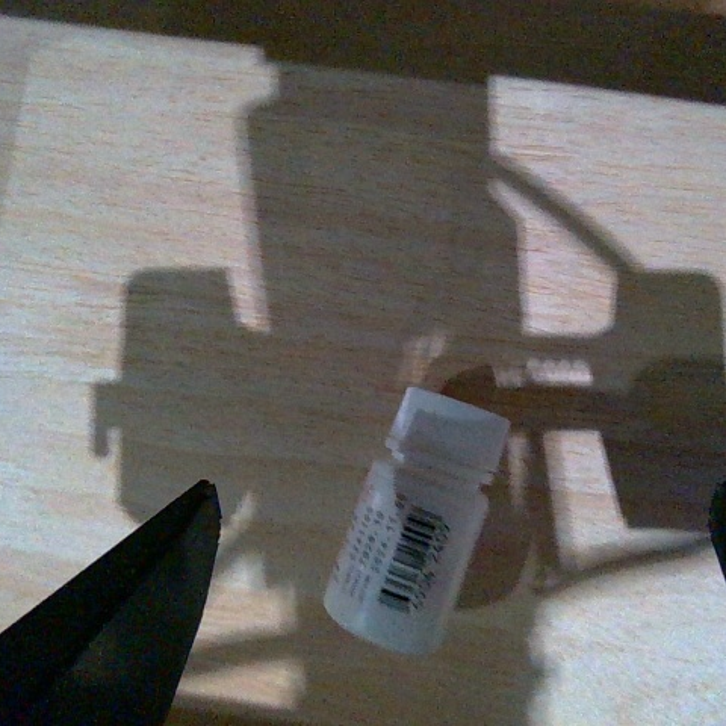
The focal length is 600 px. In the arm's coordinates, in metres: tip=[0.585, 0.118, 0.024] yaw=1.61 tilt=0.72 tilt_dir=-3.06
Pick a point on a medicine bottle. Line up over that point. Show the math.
Medicine bottle: at (416, 530)
Going straight down, the gripper lands at: (452, 502)
Gap right in the picture ≈ -0.007 m
Gap up in the picture ≈ -0.007 m
Picture right, in the arm's axes = (cos(yaw), sin(yaw)) = (cos(1.61), sin(1.61)) = (-0.039, 0.999)
Picture up, in the arm's axes = (-sin(yaw), cos(yaw)) = (-0.999, -0.039)
Move = gap right · picture right + gap up · picture up = -0.007 · (-0.039, 0.999) + (-0.007) · (-0.999, -0.039) = (0.007, -0.007) m
Goal = tip + move = (0.585, 0.118) + (0.007, -0.007) = (0.592, 0.111) m
Distance to move = √(0.007² + (-0.007)²) = 0.010 m
Lined up already (within 0.02 m)? 0.010 < 0.02, so yes
